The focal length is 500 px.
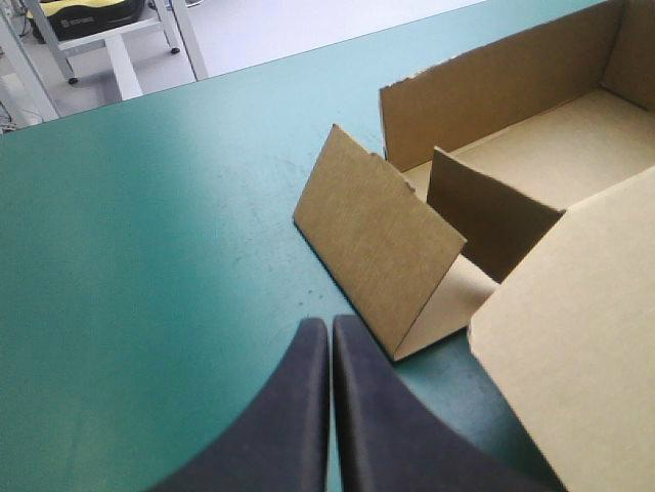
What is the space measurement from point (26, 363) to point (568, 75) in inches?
21.87

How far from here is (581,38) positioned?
494mm

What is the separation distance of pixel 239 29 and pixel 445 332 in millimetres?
2868

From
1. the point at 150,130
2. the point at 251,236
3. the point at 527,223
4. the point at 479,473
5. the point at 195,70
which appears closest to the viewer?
the point at 479,473

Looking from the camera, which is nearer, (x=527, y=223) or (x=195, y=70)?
(x=527, y=223)

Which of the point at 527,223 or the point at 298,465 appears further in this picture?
the point at 527,223

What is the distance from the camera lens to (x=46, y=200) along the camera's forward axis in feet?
1.783

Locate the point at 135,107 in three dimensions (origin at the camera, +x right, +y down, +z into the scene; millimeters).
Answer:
(-247, -149, 668)

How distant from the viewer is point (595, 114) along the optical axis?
20.69 inches

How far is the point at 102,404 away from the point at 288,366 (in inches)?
12.54

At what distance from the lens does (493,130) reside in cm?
51.7

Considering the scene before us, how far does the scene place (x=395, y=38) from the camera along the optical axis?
2.352 feet

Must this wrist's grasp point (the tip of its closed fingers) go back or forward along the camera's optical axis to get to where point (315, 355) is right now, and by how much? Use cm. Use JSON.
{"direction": "back", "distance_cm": 2.4}

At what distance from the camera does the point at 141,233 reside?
1.589 feet

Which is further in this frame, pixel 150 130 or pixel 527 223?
pixel 150 130

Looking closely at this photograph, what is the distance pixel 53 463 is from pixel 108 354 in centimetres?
8.1

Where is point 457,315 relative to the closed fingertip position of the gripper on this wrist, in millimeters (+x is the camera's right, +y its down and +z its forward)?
(96, 37, 249)

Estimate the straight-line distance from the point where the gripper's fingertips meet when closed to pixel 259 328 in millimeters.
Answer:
274

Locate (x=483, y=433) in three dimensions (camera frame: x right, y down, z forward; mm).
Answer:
(96, 128, 307)

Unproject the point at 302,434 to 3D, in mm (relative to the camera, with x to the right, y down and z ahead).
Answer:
(-3, 30, 71)

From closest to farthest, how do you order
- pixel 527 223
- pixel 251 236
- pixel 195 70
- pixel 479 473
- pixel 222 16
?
pixel 479 473 < pixel 527 223 < pixel 251 236 < pixel 195 70 < pixel 222 16

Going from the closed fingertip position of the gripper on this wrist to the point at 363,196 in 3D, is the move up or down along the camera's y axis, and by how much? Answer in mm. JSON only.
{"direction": "up", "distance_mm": 50}

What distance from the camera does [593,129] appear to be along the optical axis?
1.665ft

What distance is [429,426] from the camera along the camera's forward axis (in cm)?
7.3

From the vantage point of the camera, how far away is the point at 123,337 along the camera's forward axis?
396mm

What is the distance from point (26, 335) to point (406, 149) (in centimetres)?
36.0

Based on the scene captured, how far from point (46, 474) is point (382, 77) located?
53.0 cm
